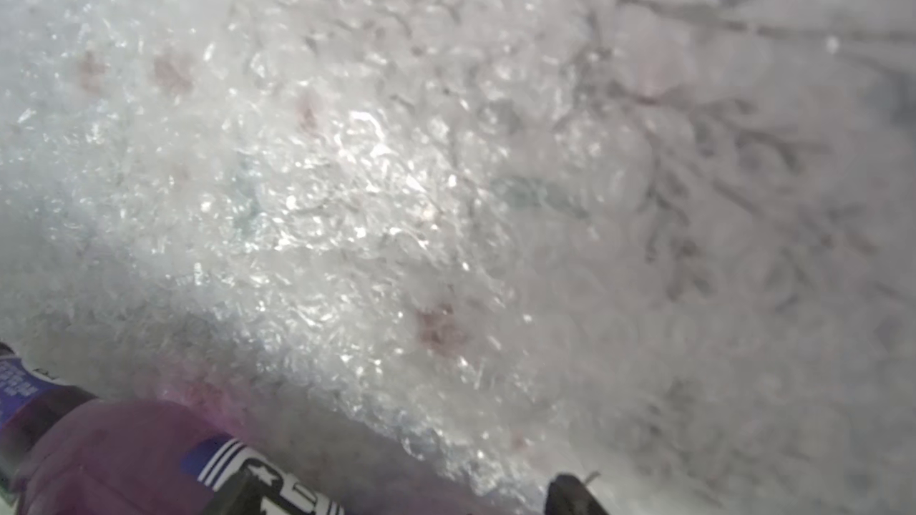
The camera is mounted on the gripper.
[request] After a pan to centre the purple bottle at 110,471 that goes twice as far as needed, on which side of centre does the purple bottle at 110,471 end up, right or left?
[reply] right
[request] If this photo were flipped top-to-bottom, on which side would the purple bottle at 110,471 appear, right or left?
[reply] left
